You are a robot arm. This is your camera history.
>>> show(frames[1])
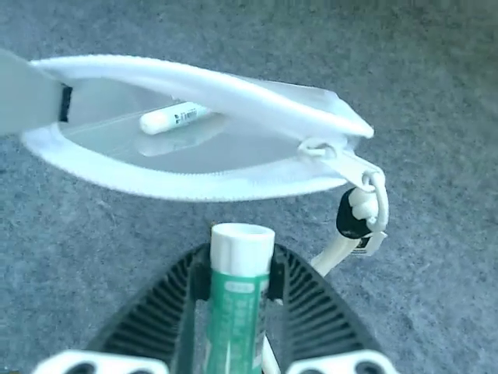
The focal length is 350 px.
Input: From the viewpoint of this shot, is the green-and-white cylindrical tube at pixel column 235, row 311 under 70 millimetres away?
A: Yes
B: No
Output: B: No
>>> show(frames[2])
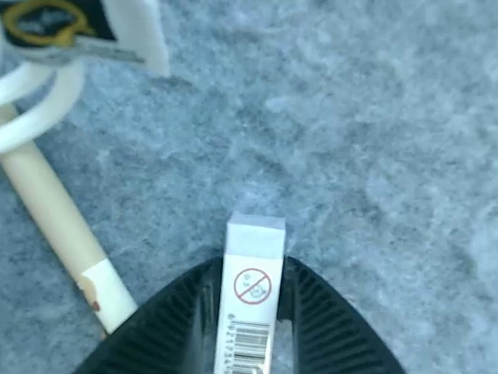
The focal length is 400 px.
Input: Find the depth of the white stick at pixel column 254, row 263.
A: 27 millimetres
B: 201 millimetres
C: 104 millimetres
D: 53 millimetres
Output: C: 104 millimetres
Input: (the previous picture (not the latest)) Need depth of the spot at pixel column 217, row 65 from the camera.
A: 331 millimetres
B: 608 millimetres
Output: A: 331 millimetres
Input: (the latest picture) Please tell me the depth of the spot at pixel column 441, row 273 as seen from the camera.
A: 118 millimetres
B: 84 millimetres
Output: A: 118 millimetres
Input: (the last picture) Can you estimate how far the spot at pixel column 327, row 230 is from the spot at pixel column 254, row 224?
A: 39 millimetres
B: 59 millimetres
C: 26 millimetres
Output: C: 26 millimetres
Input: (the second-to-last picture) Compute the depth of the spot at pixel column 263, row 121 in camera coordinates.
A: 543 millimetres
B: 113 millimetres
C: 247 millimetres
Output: B: 113 millimetres
